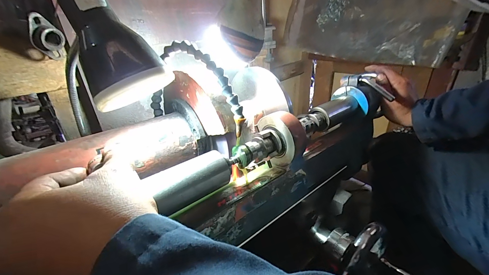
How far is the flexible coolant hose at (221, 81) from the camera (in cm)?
31.7
